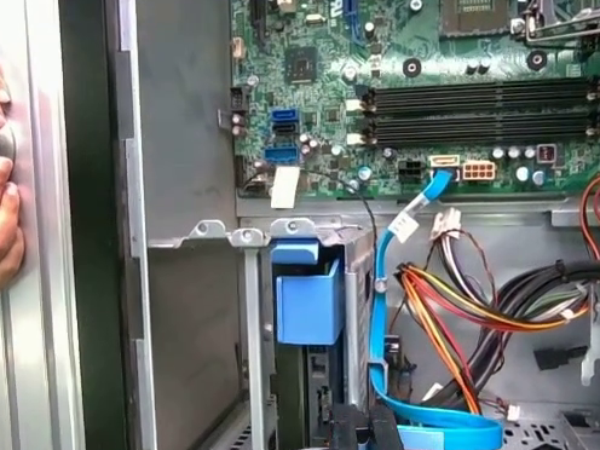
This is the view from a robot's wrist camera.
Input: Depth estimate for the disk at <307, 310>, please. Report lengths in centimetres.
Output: Close to 17.9 centimeters.
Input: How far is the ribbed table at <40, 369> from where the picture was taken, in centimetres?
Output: 39.8 centimeters from the camera.
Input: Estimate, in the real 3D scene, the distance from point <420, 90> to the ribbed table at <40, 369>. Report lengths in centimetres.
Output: About 36.6 centimeters.
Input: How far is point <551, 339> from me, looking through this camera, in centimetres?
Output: 30.1 centimeters from the camera.
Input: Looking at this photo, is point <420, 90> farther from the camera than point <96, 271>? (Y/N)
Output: Y
